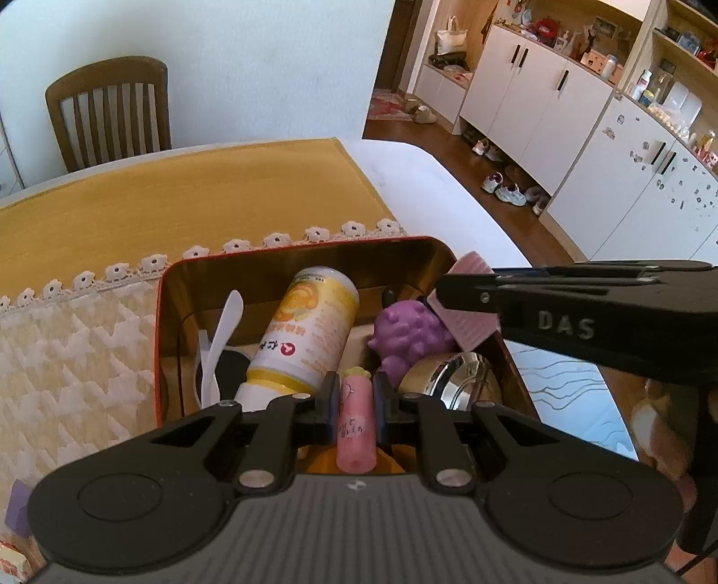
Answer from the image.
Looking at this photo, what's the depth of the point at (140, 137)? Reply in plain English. The z-distance from the camera to the point at (140, 137) is 72.6cm.
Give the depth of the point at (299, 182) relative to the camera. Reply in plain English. In camera coordinates, the point at (299, 182) has a depth of 33.2cm.
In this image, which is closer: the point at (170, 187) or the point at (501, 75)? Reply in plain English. In this photo, of the point at (170, 187) and the point at (501, 75), the one closer to the camera is the point at (170, 187).
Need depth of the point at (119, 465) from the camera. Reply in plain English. By my estimate, the point at (119, 465) is 5.3cm from the camera.
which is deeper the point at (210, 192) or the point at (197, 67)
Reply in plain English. Of the point at (210, 192) and the point at (197, 67), the more distant from the viewpoint is the point at (197, 67).
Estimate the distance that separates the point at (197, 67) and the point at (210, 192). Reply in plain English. The segment joining the point at (197, 67) and the point at (210, 192) has a length of 78.6cm.
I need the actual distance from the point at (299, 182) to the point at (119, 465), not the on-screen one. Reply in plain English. From the point at (299, 182) to the point at (119, 465) it is 32.0cm.
